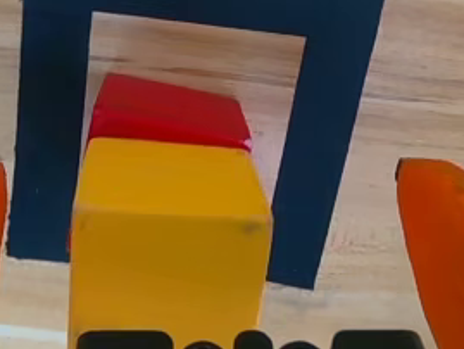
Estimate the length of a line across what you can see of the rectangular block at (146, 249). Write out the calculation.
Real size ≈ 3.8 cm
Edges: (71, 248), (267, 252)
Apparent size = √((267 - 71)² + (252 - 248)²) = 196 px
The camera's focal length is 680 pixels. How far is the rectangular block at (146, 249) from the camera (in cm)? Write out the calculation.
Distance = focal length · real size / apparent size = 680 · 3.8 / 196 = 13.2 cm
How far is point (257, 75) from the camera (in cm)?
20.1
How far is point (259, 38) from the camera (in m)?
0.197
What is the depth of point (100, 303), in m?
0.135
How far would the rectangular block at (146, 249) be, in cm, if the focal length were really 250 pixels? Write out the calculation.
Distance = focal length · real size / apparent size = 250 · 3.8 / 196 = 4.8 cm
